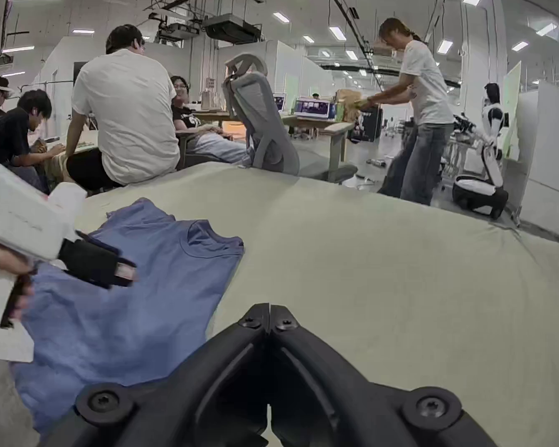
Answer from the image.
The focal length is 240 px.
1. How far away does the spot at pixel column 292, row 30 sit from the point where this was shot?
around 599.5 cm
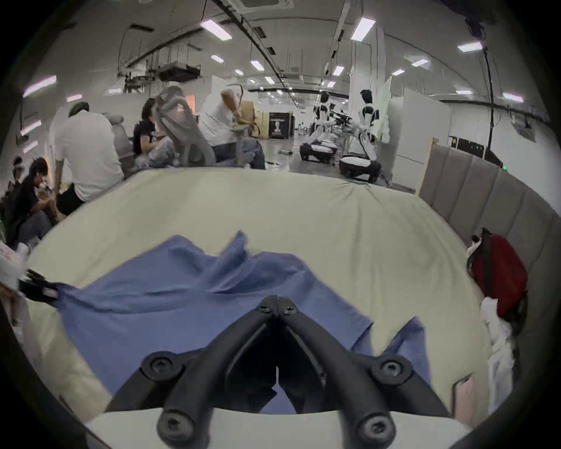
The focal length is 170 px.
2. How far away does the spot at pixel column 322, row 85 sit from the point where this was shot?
around 531.6 cm
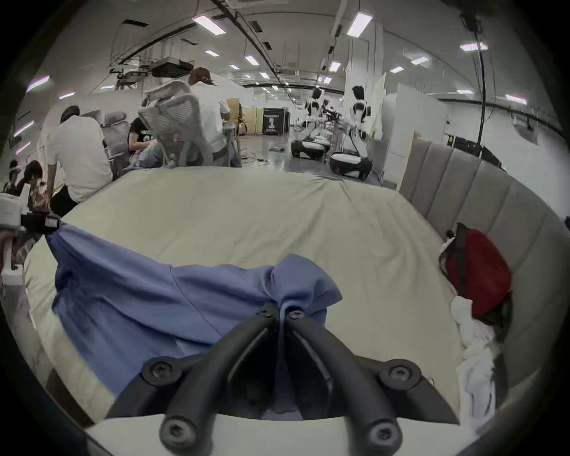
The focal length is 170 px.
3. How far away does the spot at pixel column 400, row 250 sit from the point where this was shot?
around 42.2 cm
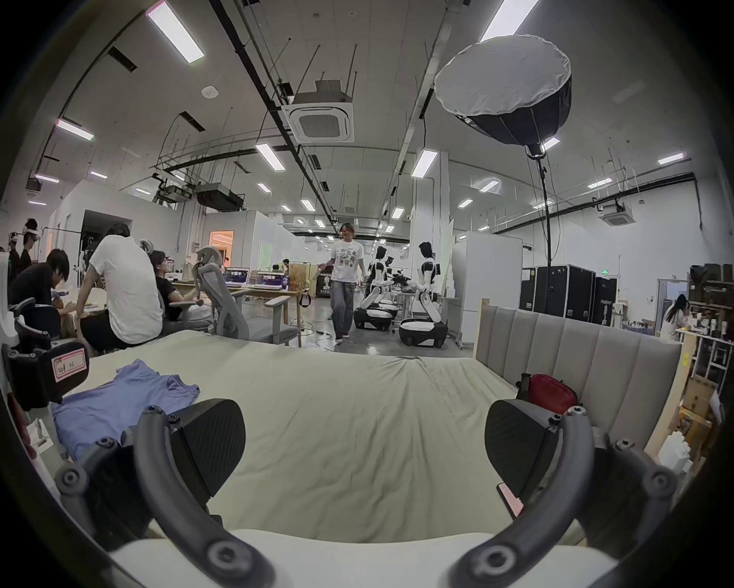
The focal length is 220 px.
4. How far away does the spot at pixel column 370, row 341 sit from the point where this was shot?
around 322.0 cm
